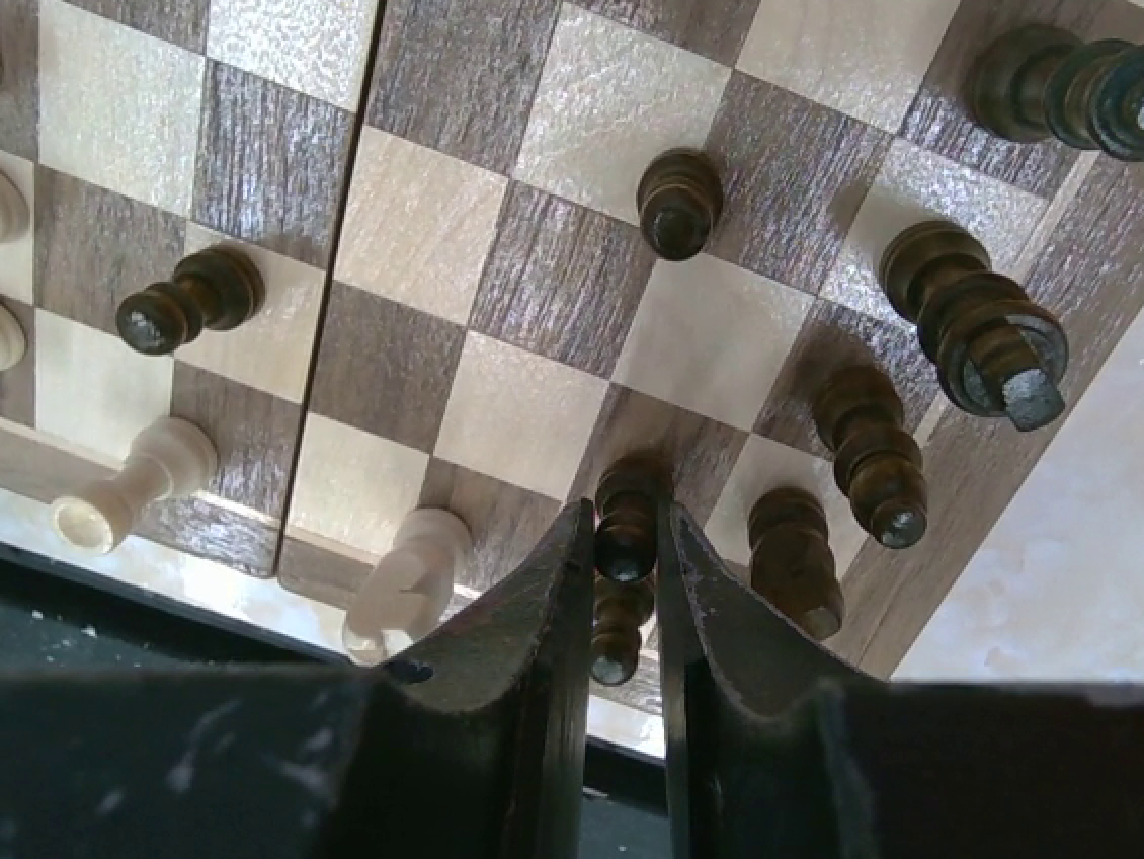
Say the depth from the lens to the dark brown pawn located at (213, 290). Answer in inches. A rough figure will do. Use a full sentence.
The dark brown pawn located at (213, 290) is at a depth of 6in.
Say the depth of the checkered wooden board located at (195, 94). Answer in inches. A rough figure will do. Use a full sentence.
The checkered wooden board located at (195, 94) is at a depth of 6in.
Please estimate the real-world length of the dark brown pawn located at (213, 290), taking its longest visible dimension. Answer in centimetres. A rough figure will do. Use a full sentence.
Physically, the dark brown pawn located at (213, 290) is about 3cm in length.
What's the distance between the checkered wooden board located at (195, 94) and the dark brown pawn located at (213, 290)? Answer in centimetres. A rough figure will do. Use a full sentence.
From the checkered wooden board located at (195, 94) to the dark brown pawn located at (213, 290) it is 3cm.
